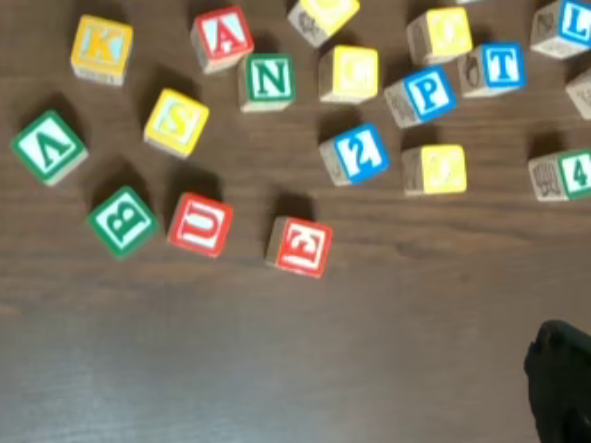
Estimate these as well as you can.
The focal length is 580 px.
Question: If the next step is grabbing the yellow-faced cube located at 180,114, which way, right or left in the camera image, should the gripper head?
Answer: left

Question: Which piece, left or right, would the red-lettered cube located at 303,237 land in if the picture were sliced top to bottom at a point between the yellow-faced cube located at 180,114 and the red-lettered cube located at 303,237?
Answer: right

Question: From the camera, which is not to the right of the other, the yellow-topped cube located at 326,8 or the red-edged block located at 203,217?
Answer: the red-edged block

